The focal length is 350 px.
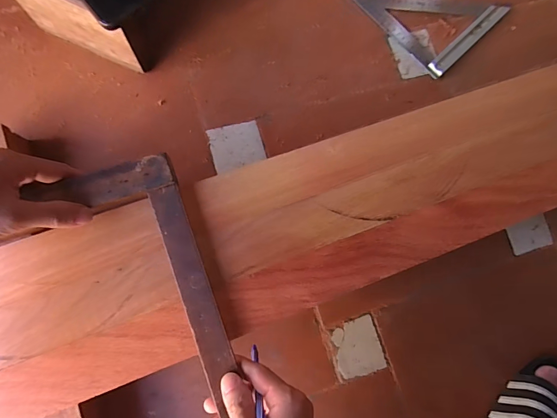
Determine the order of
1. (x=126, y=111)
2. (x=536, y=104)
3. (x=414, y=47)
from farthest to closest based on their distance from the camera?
1. (x=414, y=47)
2. (x=126, y=111)
3. (x=536, y=104)

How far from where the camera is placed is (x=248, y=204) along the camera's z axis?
0.37 m

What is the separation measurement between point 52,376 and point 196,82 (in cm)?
38.8

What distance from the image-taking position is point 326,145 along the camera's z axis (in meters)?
0.39

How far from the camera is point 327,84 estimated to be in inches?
20.27

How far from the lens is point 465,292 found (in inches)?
19.49

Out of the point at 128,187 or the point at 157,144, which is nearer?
the point at 128,187

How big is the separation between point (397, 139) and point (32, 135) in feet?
1.51

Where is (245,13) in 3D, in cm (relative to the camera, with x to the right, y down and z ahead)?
(-4.9, -28.8, 52.3)

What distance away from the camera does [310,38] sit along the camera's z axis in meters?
0.52

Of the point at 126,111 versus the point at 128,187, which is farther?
the point at 126,111

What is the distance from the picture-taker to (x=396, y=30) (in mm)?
537

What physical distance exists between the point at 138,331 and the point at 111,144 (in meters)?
0.26

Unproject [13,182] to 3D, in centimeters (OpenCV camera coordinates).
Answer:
(-22.3, -2.2, 29.8)

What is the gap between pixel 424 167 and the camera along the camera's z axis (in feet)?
1.29

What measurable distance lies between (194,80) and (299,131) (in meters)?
0.16

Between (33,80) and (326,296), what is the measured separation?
46.7 centimetres

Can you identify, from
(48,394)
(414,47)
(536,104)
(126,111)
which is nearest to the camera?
(48,394)

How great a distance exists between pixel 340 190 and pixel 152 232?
0.20 metres

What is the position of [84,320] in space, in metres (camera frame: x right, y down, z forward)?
(-0.185, 0.107, 0.333)

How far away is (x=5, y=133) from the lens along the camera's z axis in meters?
0.41

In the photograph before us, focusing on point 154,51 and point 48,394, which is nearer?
point 48,394

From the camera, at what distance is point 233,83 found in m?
0.50
